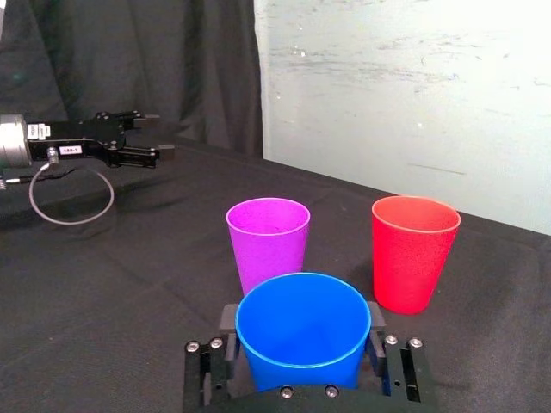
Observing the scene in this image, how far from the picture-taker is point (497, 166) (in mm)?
648

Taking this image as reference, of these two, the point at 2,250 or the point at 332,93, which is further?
the point at 332,93

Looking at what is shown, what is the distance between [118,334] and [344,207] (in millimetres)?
308

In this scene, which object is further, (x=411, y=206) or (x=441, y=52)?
(x=441, y=52)

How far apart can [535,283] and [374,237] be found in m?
0.169

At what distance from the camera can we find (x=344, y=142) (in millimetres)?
857

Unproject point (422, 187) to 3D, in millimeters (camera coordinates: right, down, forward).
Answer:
(323, -56, 761)

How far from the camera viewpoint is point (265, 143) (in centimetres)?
104.4

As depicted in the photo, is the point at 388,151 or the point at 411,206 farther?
the point at 388,151

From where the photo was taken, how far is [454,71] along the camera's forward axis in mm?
644

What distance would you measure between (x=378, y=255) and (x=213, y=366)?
0.541 ft

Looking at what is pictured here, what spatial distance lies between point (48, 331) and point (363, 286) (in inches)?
10.32

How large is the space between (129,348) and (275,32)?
2.827ft

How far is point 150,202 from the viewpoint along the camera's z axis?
483 mm

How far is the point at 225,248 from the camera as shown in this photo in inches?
14.53

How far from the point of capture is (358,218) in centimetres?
42.9

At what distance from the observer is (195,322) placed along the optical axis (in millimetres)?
269

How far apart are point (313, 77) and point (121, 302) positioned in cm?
73.7

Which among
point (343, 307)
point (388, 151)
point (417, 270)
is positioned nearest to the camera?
point (343, 307)

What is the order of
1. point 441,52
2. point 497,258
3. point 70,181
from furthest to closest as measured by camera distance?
point 441,52, point 70,181, point 497,258

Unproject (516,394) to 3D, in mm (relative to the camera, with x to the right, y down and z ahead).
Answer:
(148, 114, 210)

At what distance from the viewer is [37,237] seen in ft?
1.291

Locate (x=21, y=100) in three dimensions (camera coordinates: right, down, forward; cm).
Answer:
(-52.6, -22.9, 68.7)
